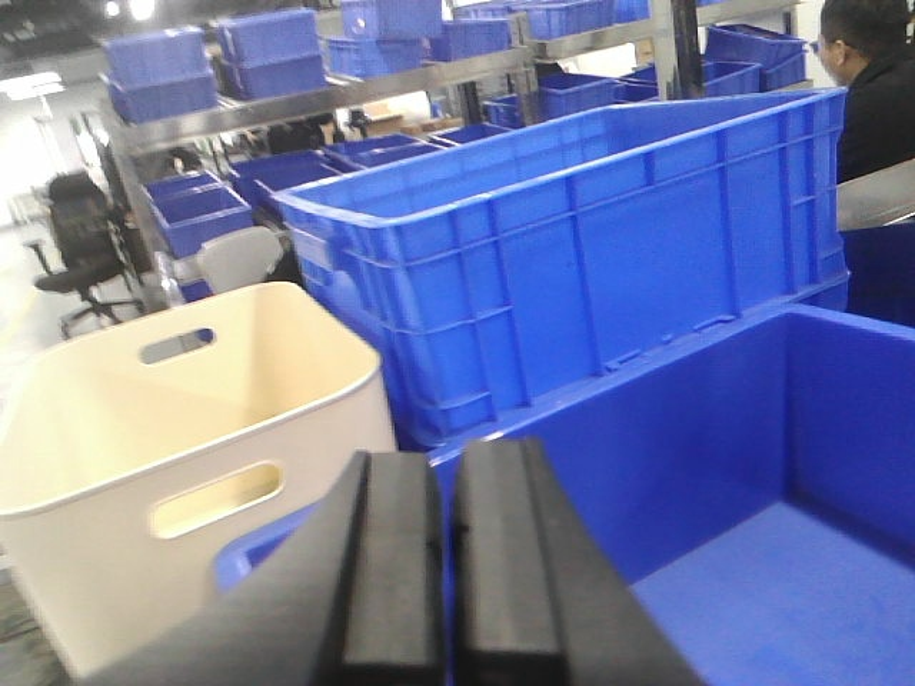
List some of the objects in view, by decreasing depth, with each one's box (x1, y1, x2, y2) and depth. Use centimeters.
- beige plastic bin: [0, 283, 395, 676], 72.0 cm
- blue plastic bin: [430, 306, 915, 686], 58.0 cm
- blue plastic bin: [276, 90, 846, 446], 47.9 cm

